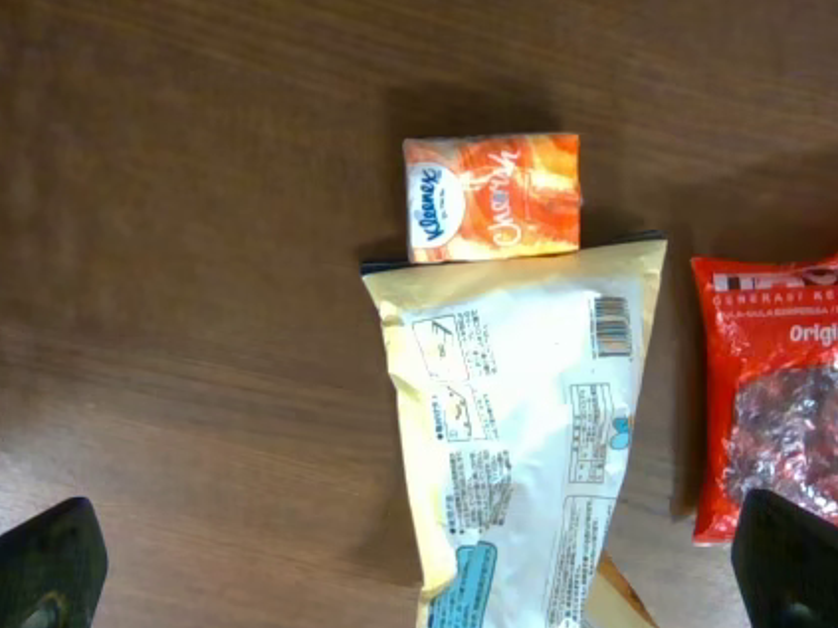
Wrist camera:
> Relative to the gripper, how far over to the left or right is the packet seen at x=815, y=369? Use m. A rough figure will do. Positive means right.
0.17
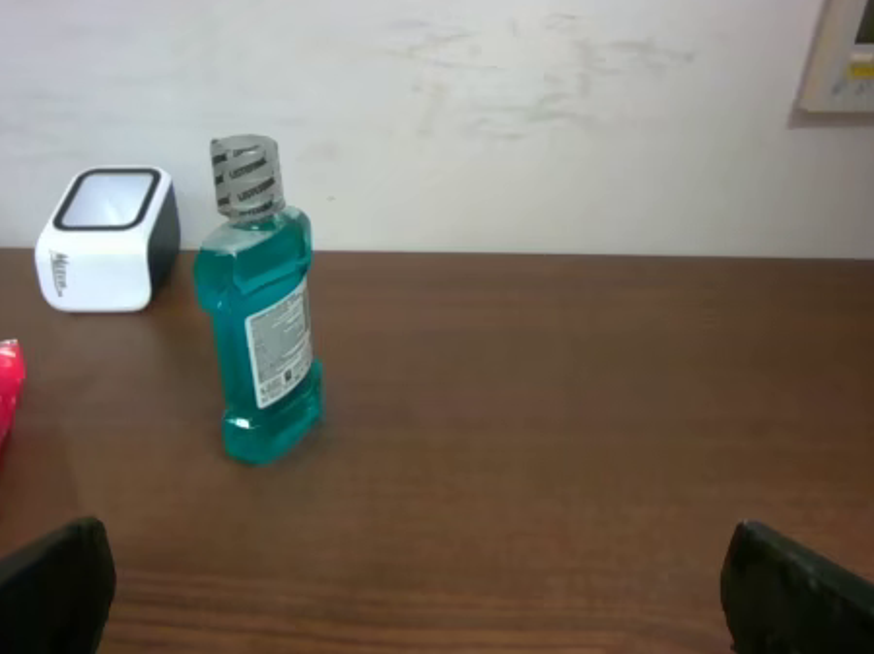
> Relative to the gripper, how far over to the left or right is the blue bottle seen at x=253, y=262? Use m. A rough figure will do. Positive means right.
-0.08
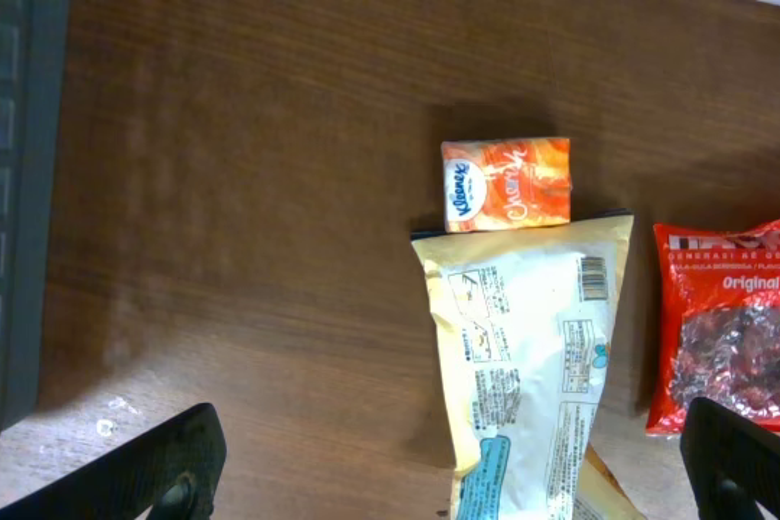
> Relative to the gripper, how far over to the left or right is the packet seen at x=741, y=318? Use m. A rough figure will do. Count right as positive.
0.17
